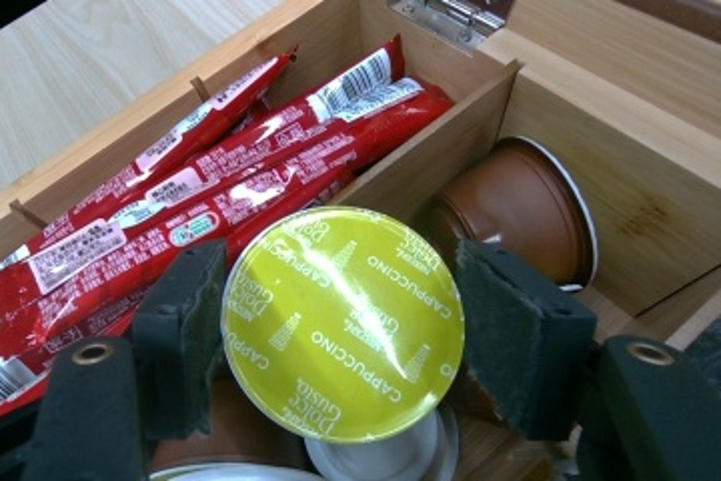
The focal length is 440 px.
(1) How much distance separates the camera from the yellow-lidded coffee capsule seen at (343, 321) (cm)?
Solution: 8.0 centimeters.
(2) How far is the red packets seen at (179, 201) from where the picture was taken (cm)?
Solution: 12.2 centimeters.
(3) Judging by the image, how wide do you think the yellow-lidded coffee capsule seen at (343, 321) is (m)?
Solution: 0.045 meters.
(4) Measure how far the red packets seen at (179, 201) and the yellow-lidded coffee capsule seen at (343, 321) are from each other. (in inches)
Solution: 2.5 inches.
